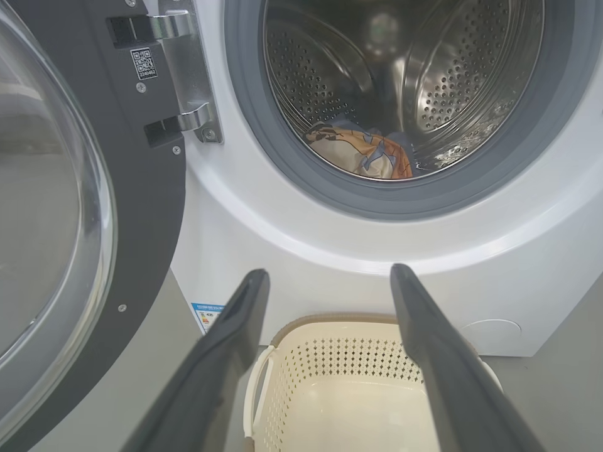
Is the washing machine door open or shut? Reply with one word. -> Open
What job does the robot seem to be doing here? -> It seems to be moving laundry between the washing machine and the basket.
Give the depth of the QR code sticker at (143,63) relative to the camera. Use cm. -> 22.9 centimetres
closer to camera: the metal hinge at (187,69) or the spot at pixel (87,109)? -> the spot at pixel (87,109)
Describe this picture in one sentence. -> A two-fingered gripper is in front of an open white front-loading washing machine with some fabric in its metal drum and a cream basket below.
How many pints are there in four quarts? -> There are eight pints in four quarts.
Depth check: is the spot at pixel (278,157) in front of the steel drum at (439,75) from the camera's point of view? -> yes
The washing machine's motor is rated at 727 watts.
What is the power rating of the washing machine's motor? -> The washing machine's motor is rated at 727 watts.
